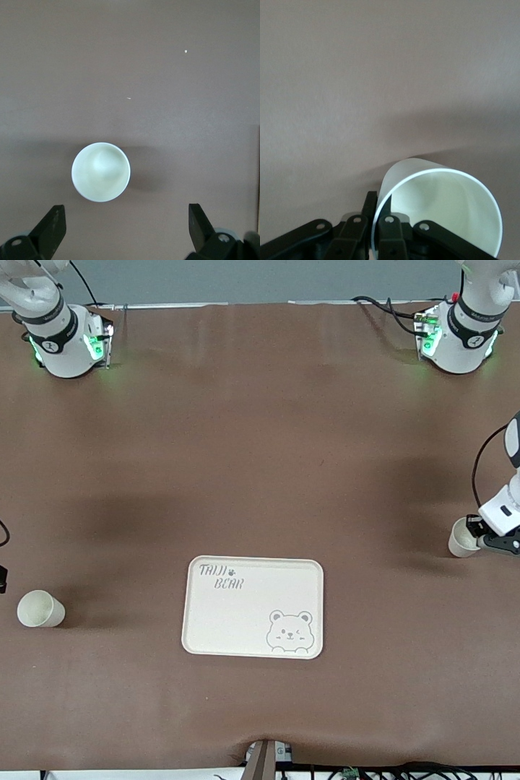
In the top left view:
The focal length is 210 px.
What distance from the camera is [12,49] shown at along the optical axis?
37.0 cm

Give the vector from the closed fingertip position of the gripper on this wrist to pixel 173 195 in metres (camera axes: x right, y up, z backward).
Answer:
(0.075, -0.049, -0.181)

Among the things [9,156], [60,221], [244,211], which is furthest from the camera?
[9,156]

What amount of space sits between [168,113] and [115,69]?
117 mm

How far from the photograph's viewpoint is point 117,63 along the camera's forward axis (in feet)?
1.181

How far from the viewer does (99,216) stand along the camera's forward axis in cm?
35.0

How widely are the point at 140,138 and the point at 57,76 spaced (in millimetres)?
176

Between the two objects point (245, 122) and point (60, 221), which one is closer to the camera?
point (60, 221)

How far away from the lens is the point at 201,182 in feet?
1.128

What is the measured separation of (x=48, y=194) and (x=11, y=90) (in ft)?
0.620

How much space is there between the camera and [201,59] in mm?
353

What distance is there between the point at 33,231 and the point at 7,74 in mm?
333

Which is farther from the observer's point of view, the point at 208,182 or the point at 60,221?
the point at 208,182

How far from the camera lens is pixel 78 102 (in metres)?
0.361

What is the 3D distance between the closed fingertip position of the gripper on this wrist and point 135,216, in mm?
202

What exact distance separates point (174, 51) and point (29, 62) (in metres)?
0.250

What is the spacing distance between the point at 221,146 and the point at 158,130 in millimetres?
109

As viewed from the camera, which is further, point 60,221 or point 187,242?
point 187,242

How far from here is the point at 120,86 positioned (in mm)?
358

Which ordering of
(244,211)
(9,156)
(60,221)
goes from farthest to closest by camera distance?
(9,156)
(244,211)
(60,221)

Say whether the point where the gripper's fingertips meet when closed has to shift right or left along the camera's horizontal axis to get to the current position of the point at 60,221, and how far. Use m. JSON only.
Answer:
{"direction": "left", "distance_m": 0.044}

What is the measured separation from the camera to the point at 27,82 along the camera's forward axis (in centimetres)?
36.6

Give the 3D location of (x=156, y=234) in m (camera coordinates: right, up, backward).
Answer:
(0.045, -0.173, -0.344)

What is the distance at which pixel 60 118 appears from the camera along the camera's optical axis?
0.361 metres

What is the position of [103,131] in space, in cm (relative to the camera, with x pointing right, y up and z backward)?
(-4.5, -0.2, -35.6)

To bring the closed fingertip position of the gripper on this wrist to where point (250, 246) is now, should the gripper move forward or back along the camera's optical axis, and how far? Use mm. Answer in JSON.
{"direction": "back", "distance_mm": 64}

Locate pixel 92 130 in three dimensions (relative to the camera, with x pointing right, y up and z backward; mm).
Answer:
(-63, -1, -357)
